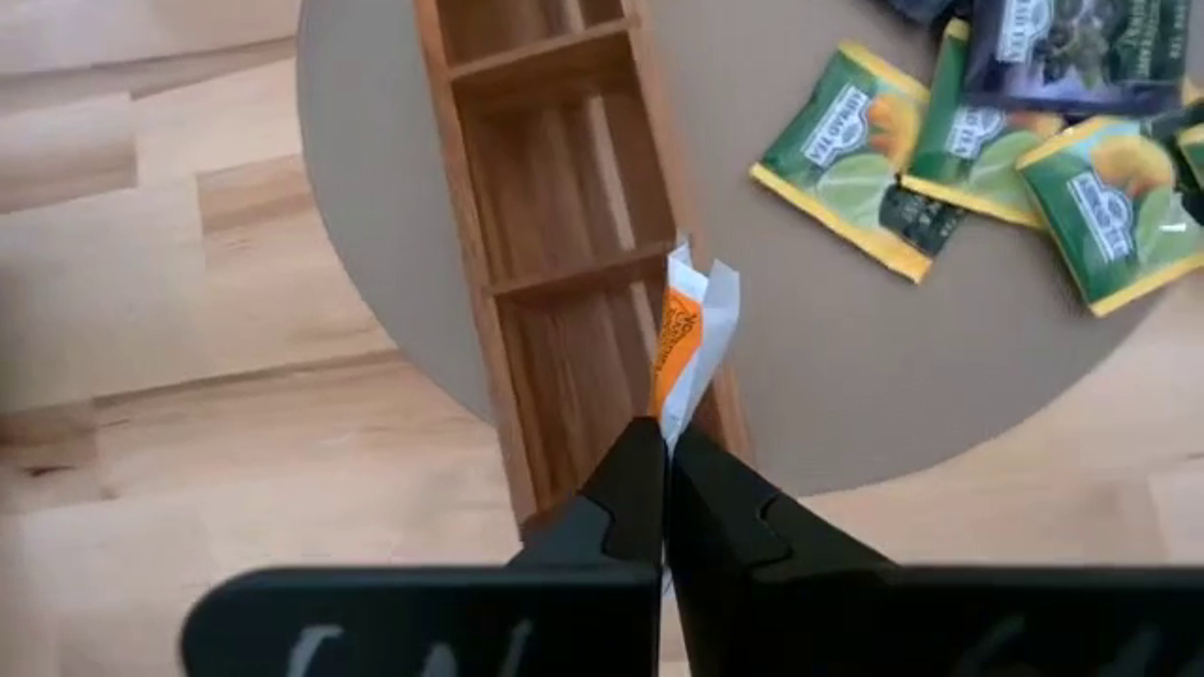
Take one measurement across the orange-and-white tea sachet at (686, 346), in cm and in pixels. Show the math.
True size ≈ 1.2 cm
Edges: (659, 343), (726, 351)
Size in the image = sqrt((726 - 659)^2 + (351 - 343)^2) = 67 px
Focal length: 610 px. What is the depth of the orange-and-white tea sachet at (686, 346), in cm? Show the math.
Depth = focal length * true size / size in the image = 610 * 1.2 / 67 = 10.9 cm
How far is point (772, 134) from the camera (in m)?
0.241
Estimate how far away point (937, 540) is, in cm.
22.4
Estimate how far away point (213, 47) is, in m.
0.275
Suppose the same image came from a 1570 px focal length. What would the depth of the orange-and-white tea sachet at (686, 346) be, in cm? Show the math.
Depth = focal length * true size / size in the image = 1570 * 1.2 / 67 = 28.1 cm
